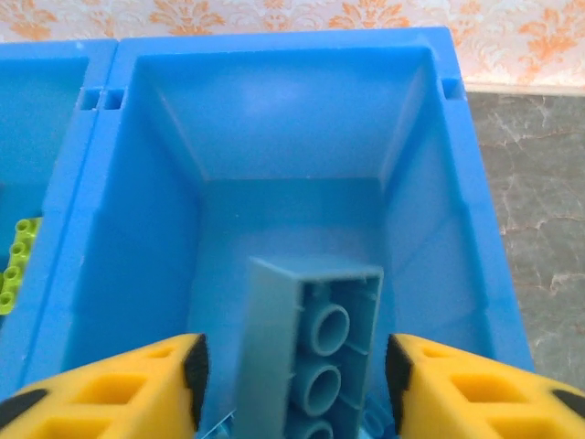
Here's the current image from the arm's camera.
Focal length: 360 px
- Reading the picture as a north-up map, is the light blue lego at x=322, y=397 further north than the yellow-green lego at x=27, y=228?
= no
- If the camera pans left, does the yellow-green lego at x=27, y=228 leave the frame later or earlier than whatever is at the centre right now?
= later
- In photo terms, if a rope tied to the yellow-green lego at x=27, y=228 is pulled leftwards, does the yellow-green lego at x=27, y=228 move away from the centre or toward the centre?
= away from the centre
